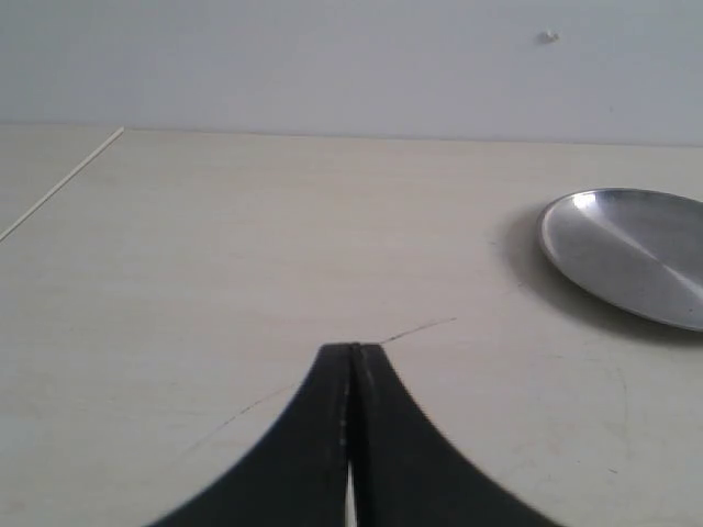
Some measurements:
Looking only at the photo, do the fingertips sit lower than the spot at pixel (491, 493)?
No.
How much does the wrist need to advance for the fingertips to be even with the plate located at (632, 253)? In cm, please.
33.1 cm.
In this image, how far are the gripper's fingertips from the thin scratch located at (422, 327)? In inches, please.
11.0 in.
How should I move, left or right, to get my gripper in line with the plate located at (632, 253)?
Right.
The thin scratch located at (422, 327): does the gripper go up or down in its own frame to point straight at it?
Down.
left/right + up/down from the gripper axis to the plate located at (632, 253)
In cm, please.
23.9 cm to the right / 10.3 cm down.
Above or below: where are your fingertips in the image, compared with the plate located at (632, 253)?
Below.
